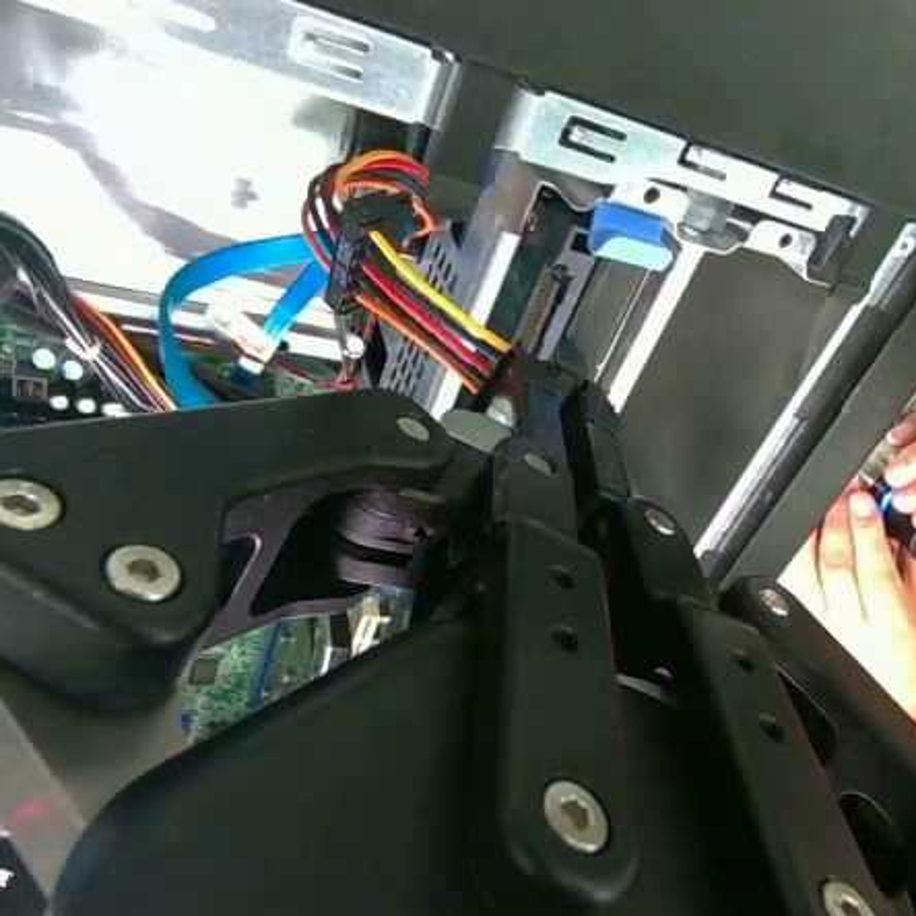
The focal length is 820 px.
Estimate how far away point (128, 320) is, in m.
0.311
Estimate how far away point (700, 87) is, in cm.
13.8
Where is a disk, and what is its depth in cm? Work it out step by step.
Pixel: (634, 238)
Edge pixels: (625, 264), (639, 210)
Size in the image = √((639 - 625)² + (264 - 210)²) = 56 px
Physical size ≈ 1.2 cm
Distance = focal length · physical size / size in the image = 820 · 1.2 / 56 = 17.6 cm
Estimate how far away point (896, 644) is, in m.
0.512
